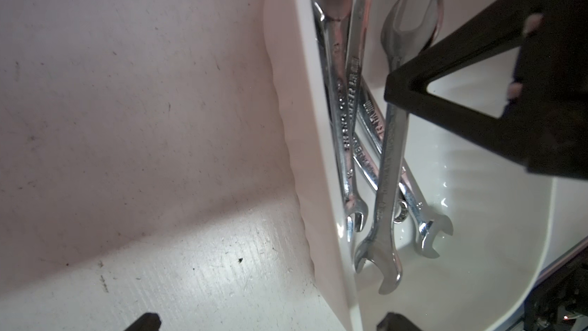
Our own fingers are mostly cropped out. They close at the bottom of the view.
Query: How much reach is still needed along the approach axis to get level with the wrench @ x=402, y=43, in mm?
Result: Looks like 113 millimetres.
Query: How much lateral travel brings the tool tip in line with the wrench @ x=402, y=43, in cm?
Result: From here, 8.5 centimetres to the right.
